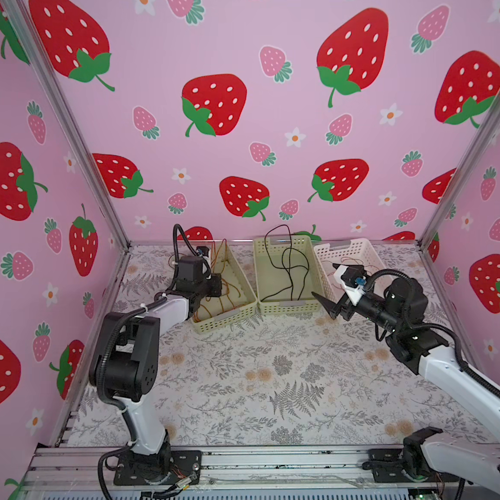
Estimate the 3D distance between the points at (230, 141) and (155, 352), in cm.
68.3
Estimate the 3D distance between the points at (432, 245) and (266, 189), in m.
0.696
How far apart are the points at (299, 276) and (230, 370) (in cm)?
41.3
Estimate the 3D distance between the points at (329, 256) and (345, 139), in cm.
40.2
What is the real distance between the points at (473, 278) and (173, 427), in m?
0.990
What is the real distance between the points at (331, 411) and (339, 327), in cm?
26.0
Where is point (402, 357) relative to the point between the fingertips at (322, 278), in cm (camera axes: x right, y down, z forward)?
12.1, 14.8, -15.6
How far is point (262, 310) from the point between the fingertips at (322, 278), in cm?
30.3
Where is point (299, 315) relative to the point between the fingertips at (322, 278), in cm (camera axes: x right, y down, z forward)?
-1.7, 12.6, 27.7
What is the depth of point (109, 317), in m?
0.539
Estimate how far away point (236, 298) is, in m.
1.066
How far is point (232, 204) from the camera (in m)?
1.144
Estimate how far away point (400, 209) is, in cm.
116.5
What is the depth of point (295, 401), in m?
0.856
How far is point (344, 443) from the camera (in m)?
0.792
